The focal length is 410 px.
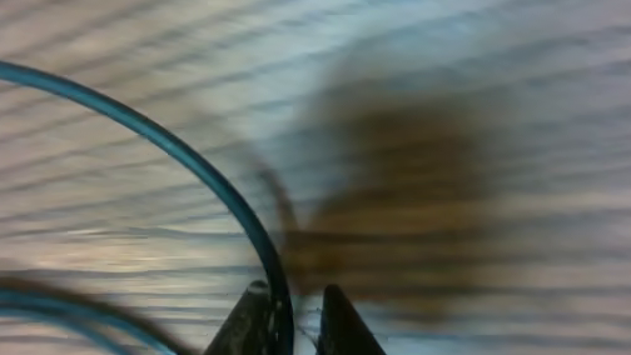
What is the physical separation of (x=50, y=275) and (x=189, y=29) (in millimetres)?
86

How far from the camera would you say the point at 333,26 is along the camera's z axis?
97 mm

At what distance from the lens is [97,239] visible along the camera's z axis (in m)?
0.117

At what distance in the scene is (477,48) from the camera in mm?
92

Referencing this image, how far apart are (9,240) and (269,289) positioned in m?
0.085

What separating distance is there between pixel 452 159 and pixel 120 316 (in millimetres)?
103

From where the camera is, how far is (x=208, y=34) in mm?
103

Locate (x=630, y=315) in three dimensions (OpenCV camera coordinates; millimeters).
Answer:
(72, 32, 96)

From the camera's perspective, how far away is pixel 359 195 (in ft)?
0.335

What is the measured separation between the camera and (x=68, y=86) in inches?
4.39

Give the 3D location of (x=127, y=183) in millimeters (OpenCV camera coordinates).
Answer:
(-53, 2, 113)

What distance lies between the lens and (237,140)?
106 mm

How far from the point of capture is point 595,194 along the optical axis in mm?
93

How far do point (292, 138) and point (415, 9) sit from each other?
0.042 metres

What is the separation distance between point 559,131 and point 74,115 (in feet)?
0.412

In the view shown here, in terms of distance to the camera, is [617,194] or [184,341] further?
[184,341]

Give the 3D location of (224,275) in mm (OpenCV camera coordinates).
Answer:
(-25, 27, 112)

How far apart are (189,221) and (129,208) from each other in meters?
0.019

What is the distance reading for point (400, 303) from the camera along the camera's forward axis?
105 mm

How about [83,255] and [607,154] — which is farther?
[83,255]
